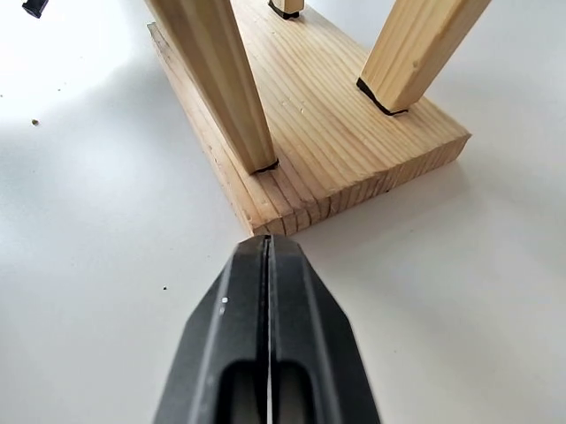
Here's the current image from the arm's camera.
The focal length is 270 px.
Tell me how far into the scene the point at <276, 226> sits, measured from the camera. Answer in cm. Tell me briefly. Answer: I'd estimate 13.1 centimetres.
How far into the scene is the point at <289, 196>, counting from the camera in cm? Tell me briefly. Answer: It's roughly 13.0 centimetres from the lens.
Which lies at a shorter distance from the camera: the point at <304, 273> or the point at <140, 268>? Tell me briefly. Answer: Looks like the point at <304, 273>.
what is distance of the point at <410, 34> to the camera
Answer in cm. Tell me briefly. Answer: The depth is 12.6 centimetres.
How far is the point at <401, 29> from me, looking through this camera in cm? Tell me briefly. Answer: I'd say 12.9 centimetres.
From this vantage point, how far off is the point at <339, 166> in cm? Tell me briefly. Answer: Estimated at 13.8 centimetres.
